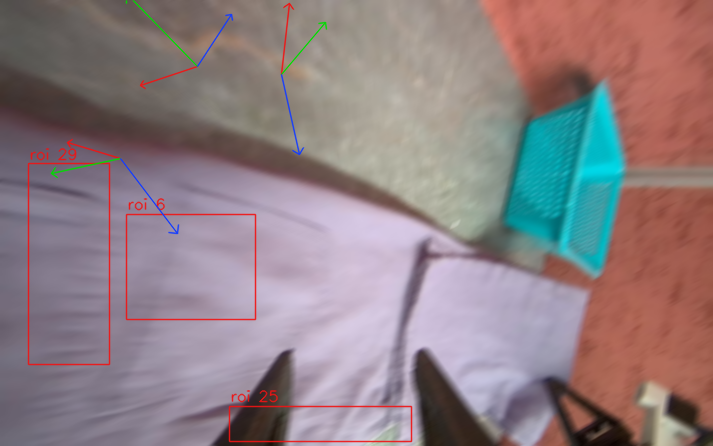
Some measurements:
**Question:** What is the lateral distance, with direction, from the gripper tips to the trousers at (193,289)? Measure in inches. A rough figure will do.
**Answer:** Probably 4 in left.

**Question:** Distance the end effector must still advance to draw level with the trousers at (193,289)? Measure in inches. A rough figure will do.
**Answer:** Approx. 3 in.

